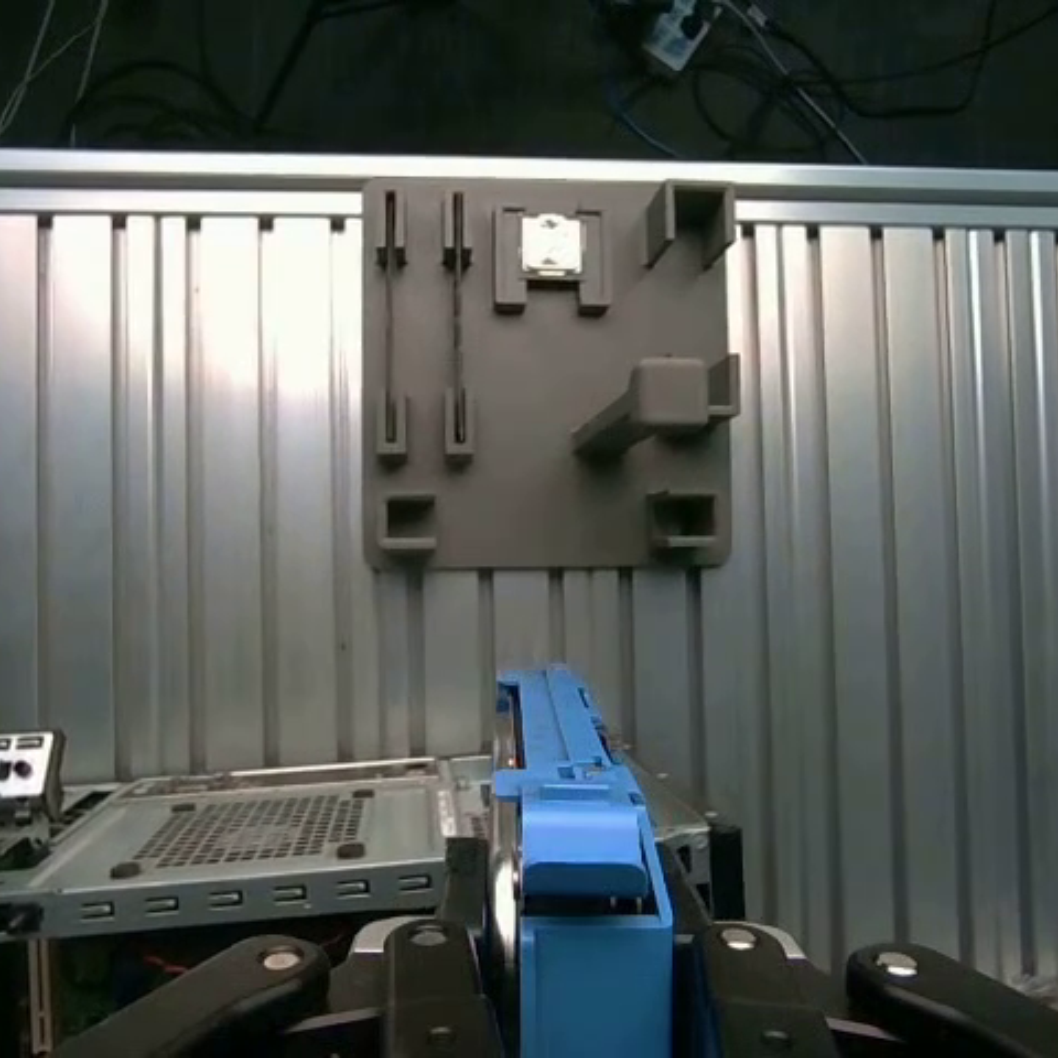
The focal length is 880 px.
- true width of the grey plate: 7.9 inches
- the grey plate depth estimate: 19.2 inches
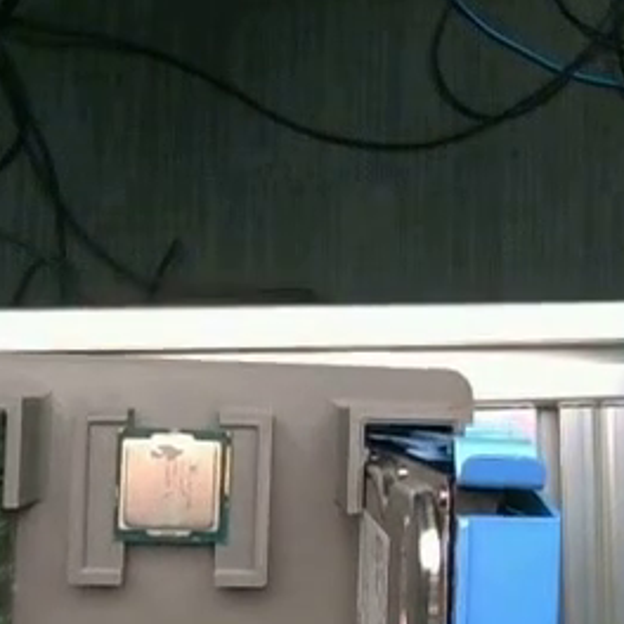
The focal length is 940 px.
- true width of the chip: 1.4 inches
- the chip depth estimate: 12.1 inches
